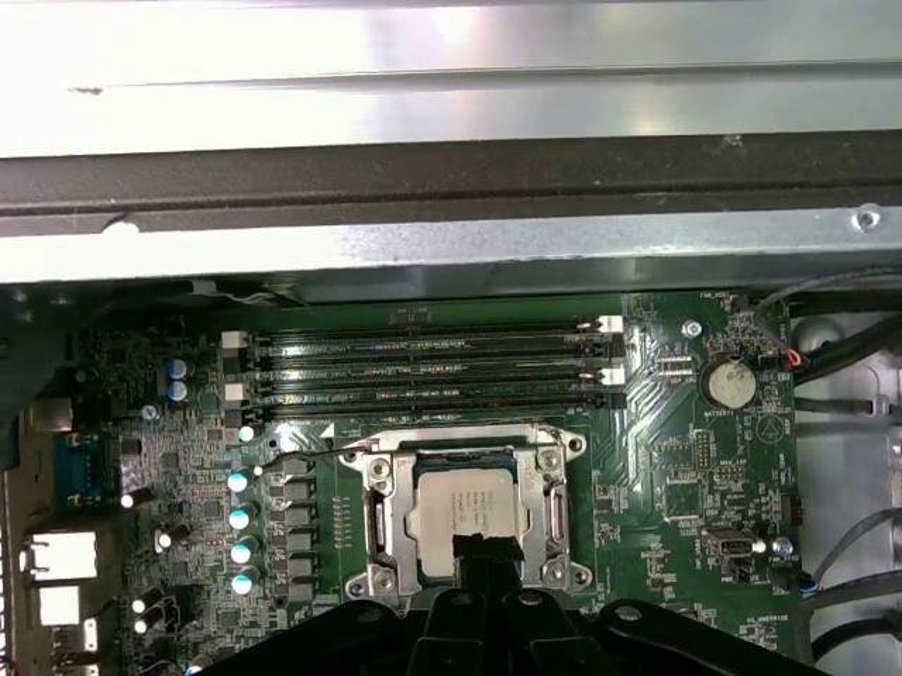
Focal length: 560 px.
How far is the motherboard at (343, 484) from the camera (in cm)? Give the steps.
Physical size ≈ 30.5 cm
Edges: (56, 494), (795, 470)
Size in the image = √((795 − 56)² + (494 − 470)²) = 739 px
Distance from the camera = focal length × physical size ÷ size in the image = 560 × 30.5 ÷ 739 = 23.1 cm
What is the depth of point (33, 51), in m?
0.253
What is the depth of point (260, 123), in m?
0.258
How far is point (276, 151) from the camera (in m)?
0.083
